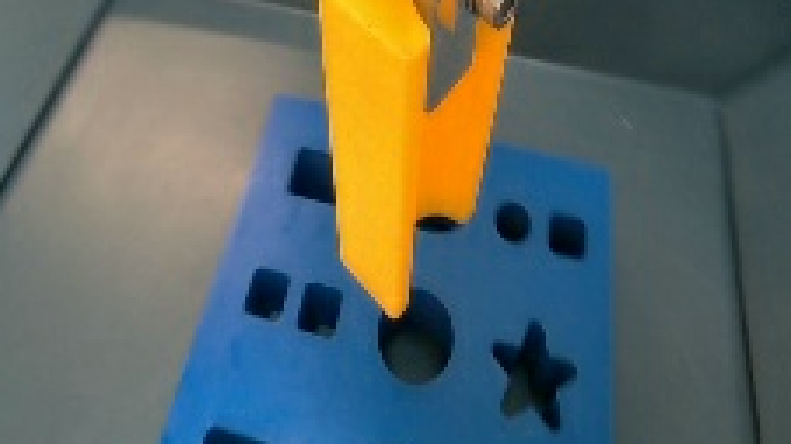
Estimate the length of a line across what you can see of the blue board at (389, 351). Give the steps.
Physical size ≈ 23.0 cm
Edge pixels: (194, 351), (610, 351)
Apparent size = 610 - 194 = 416 px
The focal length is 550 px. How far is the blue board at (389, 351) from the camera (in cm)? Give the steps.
Depth = focal length · physical size / apparent size = 550 · 23.0 / 416 = 30.4 cm
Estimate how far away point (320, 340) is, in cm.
30.5
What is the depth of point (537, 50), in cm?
45.5
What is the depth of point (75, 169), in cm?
42.2
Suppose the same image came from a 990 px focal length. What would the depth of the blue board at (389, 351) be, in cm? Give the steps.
Depth = focal length · physical size / apparent size = 990 · 23.0 / 416 = 54.7 cm
